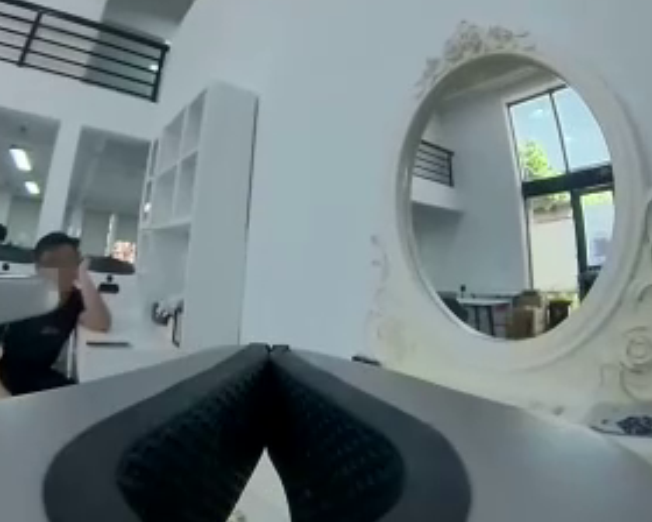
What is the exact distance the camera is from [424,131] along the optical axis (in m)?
0.817

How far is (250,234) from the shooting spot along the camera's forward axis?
1447mm

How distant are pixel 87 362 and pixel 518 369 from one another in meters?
1.224

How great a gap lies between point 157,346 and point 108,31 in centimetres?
373.0

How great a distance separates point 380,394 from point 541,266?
2.189 ft

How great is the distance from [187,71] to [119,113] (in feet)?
3.824

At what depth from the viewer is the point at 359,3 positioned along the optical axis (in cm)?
97.7

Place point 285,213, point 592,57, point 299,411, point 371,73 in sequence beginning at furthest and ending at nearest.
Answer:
1. point 285,213
2. point 371,73
3. point 592,57
4. point 299,411

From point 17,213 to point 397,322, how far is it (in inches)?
249.54

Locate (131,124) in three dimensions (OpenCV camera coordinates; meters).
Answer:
(-2.036, -1.357, 3.122)

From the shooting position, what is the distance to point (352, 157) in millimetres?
1000

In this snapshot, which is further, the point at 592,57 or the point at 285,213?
the point at 285,213

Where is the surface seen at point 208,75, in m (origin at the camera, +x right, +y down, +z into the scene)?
(-0.787, -1.231, 2.050)

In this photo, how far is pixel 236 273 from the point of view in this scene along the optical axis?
1.448 meters

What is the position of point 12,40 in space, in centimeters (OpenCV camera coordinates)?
(-324.0, -209.7, 227.6)

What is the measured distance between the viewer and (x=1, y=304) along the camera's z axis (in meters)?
0.162

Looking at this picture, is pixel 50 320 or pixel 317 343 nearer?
pixel 317 343

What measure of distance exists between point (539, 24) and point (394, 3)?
1.555ft

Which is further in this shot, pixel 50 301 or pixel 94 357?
pixel 94 357

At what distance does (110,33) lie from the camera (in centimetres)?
292.7

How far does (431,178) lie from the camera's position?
815mm

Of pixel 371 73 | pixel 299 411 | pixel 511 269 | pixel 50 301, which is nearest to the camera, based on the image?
pixel 299 411

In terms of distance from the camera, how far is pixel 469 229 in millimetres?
756
